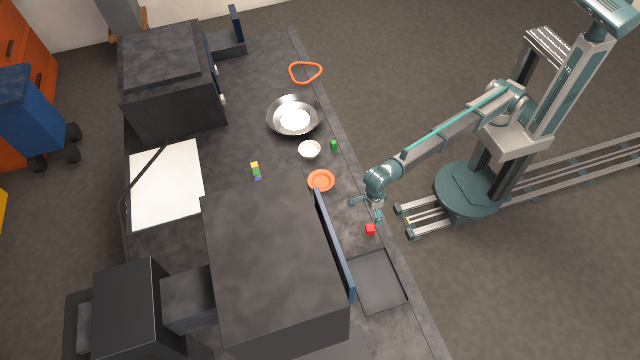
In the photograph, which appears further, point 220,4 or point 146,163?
point 220,4

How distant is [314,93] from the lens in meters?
2.162

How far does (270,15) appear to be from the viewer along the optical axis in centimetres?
410.2

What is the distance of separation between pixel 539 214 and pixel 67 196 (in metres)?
3.416

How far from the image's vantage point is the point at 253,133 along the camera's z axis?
6.610 ft

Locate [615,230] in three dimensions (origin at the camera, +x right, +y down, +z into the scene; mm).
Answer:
(1937, 331, 2508)

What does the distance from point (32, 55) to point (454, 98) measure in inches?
144.73

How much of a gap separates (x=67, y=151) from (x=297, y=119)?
6.702 ft

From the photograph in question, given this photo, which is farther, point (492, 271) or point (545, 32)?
point (492, 271)

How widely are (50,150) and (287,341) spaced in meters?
2.988

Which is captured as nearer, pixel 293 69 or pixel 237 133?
pixel 237 133

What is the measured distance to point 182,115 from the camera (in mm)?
1912

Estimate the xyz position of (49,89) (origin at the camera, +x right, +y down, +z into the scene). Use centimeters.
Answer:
(-246.9, -82.6, 349.2)

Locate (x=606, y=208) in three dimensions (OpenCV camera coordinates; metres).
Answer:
(1.948, 0.194, 2.601)

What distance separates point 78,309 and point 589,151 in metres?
3.253

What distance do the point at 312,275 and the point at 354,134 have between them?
8.080 feet

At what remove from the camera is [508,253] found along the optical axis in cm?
245.7

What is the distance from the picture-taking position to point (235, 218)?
78.5 centimetres

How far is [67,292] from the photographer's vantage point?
2.462 meters

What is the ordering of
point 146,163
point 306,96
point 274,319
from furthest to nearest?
point 306,96
point 146,163
point 274,319

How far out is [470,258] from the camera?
2451 mm

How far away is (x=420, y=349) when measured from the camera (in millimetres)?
1381

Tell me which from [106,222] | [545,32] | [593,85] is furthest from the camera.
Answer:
[593,85]
